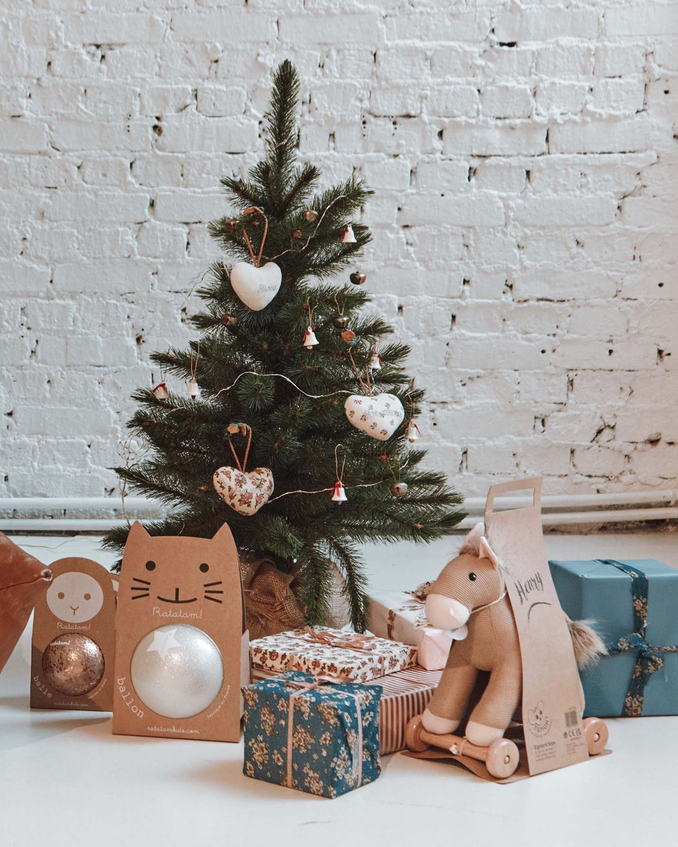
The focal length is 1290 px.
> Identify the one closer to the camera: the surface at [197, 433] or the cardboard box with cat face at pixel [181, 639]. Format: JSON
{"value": "cardboard box with cat face at pixel [181, 639]"}
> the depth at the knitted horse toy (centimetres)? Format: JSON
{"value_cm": 132}
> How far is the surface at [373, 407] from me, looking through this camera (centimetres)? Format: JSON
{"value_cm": 157}
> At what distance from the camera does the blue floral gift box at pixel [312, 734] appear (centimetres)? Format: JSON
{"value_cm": 126}
